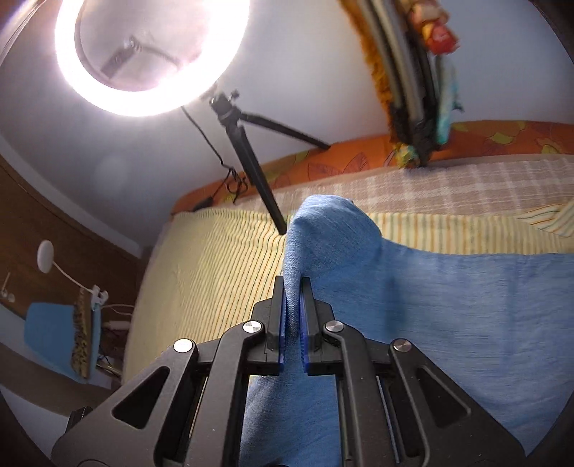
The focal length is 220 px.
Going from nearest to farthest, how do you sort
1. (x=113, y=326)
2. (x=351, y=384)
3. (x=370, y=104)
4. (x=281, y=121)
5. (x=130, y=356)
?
(x=351, y=384), (x=370, y=104), (x=281, y=121), (x=130, y=356), (x=113, y=326)

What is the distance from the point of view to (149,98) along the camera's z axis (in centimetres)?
21.0

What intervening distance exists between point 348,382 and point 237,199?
1.322 feet

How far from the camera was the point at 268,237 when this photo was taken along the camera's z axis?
0.325 m

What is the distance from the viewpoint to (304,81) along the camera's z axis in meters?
0.261

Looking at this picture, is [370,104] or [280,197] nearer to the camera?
[370,104]

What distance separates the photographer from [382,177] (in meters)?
0.275

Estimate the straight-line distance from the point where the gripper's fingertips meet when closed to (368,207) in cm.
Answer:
18.1

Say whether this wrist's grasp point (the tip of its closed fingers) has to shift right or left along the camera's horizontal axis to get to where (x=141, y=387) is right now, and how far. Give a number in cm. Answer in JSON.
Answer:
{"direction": "left", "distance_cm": 4.7}

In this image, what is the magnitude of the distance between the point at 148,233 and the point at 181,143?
0.701m

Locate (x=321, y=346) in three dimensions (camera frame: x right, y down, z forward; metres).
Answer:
(0.012, 0.042, 0.071)

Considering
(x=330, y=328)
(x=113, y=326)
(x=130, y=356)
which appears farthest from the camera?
(x=113, y=326)

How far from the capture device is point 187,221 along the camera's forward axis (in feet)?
1.622

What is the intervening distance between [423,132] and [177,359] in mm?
284

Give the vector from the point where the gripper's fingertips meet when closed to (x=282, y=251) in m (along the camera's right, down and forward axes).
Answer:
(-0.009, -0.010, 0.169)

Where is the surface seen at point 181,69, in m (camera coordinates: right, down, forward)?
(-0.133, -0.201, 0.192)

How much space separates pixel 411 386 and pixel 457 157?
0.305 meters

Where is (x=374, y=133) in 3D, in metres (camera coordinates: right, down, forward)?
(0.145, -0.165, 0.324)

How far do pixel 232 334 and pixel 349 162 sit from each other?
313 millimetres

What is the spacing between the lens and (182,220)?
0.514 metres

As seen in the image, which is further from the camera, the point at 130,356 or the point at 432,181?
the point at 130,356

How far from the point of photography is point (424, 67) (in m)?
0.148

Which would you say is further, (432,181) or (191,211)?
(191,211)

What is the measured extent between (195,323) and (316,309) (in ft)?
1.025

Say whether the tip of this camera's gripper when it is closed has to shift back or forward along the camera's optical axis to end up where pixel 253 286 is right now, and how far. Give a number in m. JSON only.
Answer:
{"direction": "forward", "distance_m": 0.164}

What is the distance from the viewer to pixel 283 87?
0.274 meters

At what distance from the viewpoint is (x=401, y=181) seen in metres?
0.257
